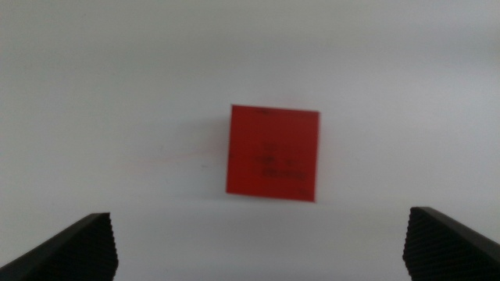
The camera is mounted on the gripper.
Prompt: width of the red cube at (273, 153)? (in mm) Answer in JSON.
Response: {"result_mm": 49}

